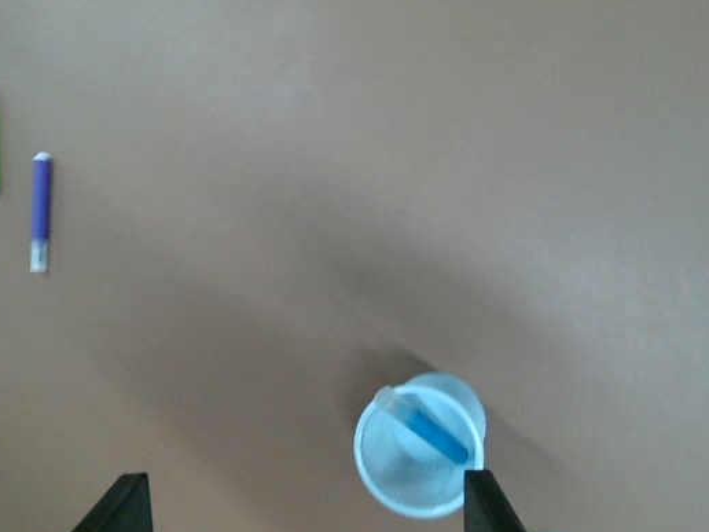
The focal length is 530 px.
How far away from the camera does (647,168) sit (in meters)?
0.409

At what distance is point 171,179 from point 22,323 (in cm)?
26.1

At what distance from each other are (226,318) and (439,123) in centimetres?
27.1

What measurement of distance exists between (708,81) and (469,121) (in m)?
0.173

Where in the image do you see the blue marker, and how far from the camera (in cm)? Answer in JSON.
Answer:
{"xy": [429, 430], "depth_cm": 39.5}

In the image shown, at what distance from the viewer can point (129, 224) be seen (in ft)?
1.844

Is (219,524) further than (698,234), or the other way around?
(219,524)

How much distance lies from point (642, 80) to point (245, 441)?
46.2 cm

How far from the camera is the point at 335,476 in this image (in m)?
0.479

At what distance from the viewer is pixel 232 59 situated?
0.529m

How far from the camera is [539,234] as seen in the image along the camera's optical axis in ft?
1.418

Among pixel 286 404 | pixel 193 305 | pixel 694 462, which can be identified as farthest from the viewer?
pixel 193 305

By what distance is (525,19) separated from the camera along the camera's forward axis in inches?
17.40

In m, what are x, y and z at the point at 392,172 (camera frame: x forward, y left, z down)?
(0.473, -0.033, -0.082)

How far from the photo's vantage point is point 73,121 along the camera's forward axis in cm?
59.2

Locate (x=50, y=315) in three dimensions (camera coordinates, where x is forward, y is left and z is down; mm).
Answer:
(594, 348, 57)

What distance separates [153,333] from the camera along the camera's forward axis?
21.56 inches

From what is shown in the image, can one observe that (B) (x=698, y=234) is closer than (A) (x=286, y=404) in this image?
Yes
